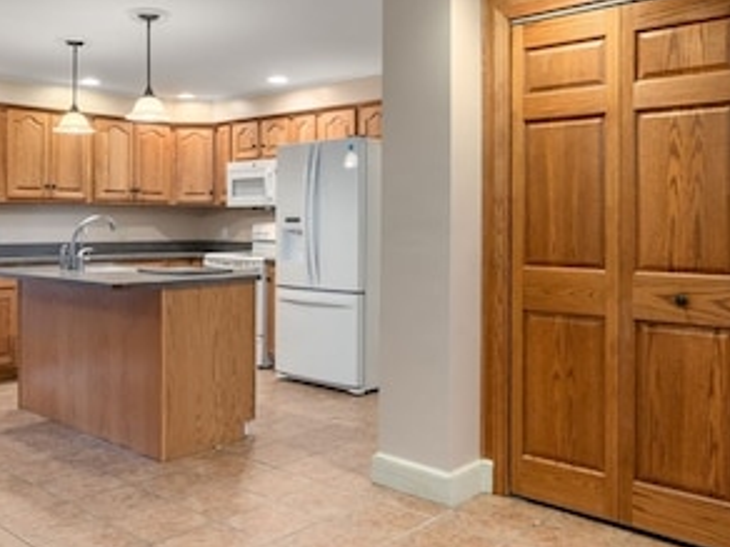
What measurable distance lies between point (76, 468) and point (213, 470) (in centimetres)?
68

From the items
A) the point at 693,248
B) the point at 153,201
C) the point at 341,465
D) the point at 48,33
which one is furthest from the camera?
the point at 153,201

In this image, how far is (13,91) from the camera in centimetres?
590

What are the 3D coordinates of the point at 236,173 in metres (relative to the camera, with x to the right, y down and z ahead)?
(-1.17, -0.91, 6.73)

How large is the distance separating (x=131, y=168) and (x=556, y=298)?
4653mm

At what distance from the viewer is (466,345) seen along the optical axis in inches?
133

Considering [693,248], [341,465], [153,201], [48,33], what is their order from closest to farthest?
[693,248] → [341,465] → [48,33] → [153,201]

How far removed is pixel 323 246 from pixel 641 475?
9.51 ft

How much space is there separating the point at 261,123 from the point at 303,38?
2.06 metres

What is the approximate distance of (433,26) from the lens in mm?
3263

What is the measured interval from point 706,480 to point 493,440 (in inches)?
33.9

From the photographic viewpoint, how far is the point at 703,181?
287 cm

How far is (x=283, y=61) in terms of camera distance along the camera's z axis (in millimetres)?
5480

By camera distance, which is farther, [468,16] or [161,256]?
[161,256]

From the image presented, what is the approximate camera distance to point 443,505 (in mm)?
3329

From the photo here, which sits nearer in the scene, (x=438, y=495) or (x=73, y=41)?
(x=438, y=495)

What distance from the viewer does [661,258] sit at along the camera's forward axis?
9.80ft

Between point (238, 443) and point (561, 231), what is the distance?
6.90 feet

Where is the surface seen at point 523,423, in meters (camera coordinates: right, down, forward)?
(0.68, 0.64, 3.40)

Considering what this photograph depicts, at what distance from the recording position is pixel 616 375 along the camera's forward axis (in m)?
3.11

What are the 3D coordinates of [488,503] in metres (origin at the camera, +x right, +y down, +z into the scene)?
(0.52, 0.98, 3.39)

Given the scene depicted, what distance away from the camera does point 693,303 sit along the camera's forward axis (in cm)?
292

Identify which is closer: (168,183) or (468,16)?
(468,16)
